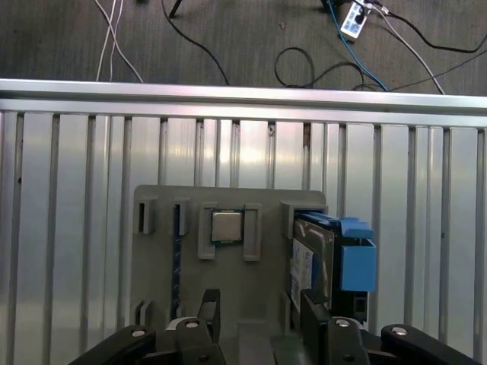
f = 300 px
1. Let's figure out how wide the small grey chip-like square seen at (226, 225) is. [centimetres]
Approx. 3.1 centimetres
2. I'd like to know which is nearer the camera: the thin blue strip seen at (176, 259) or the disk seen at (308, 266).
The disk
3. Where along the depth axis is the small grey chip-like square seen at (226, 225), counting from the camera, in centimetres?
Approx. 31.6 centimetres
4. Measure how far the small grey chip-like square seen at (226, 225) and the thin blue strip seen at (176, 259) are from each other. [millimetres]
Approx. 61 millimetres
